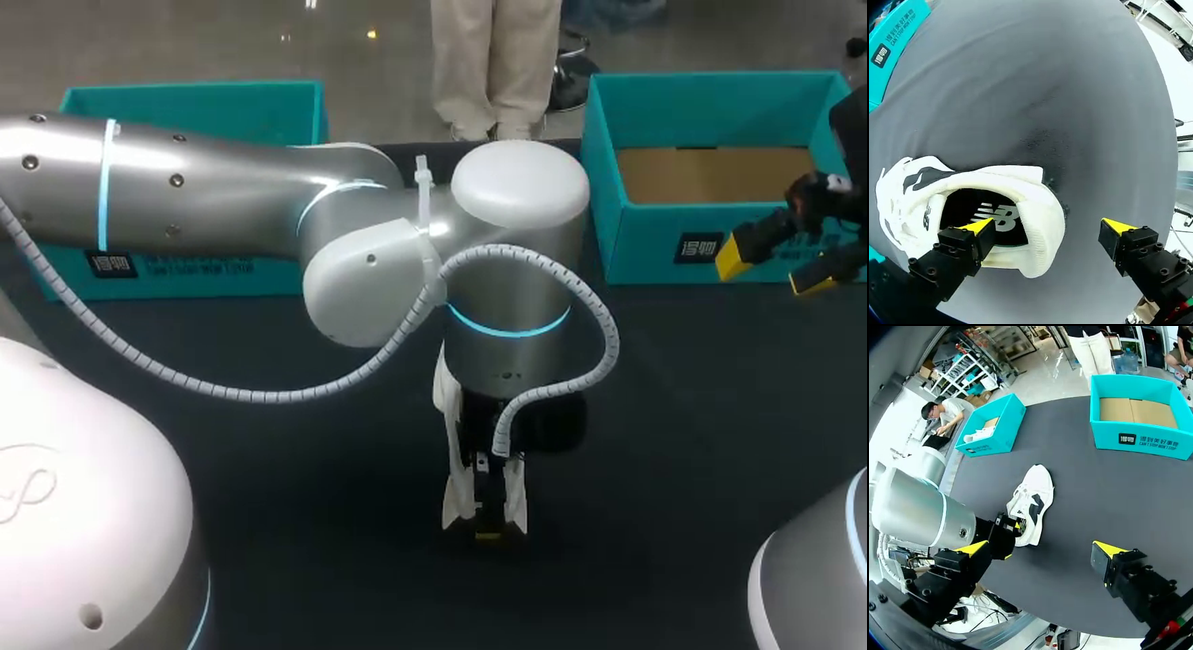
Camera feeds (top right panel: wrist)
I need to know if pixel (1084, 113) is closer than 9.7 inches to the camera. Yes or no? Yes.
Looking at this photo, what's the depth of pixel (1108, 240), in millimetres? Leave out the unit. 80
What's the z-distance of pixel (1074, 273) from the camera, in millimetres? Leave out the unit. 183
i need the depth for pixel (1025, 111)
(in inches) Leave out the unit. 7.1
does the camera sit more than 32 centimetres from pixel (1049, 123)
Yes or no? No.
